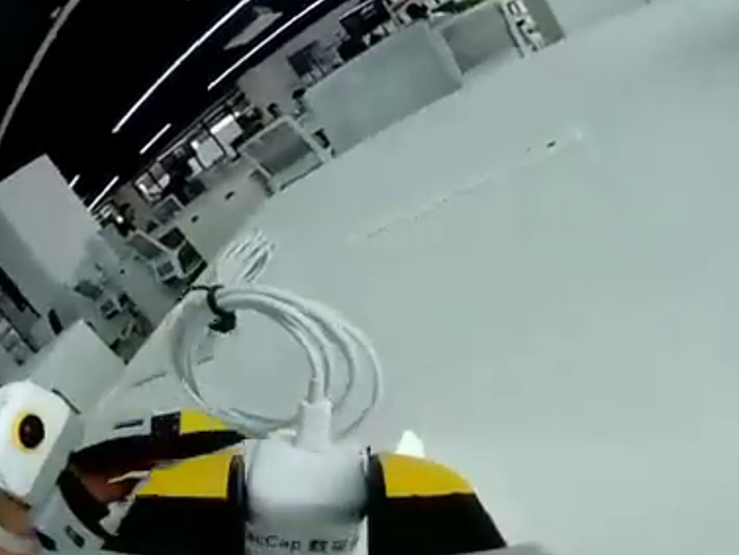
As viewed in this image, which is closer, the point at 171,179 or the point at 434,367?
the point at 434,367

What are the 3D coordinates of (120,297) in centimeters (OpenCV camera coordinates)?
(-258.2, 20.6, 377.3)

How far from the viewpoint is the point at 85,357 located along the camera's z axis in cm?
173.3

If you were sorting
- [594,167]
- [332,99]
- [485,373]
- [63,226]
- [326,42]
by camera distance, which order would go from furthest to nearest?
1. [326,42]
2. [63,226]
3. [332,99]
4. [594,167]
5. [485,373]

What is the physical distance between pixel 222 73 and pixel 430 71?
15.113ft

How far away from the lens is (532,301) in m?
0.24

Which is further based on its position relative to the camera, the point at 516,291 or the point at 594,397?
the point at 516,291

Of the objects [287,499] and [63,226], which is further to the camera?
[63,226]

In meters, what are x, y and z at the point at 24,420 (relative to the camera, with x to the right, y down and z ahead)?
(-0.203, 0.089, 0.174)

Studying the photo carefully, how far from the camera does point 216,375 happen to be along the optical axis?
0.39m

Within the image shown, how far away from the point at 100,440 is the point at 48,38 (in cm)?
351.9

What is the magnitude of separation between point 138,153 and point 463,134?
17.920 ft

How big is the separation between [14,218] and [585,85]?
5.09 meters

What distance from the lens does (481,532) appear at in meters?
0.07

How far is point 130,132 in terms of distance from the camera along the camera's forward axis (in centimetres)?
463.7

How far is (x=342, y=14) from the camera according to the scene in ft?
14.47

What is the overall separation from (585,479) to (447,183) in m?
0.38

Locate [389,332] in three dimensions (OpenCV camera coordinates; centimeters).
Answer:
(1.4, 3.9, 29.6)

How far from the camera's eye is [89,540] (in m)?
0.16

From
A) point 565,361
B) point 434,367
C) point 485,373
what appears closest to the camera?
point 565,361

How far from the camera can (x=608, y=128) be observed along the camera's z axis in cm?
34.6

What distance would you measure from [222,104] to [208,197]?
2505 mm

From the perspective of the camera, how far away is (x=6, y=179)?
3.29 m
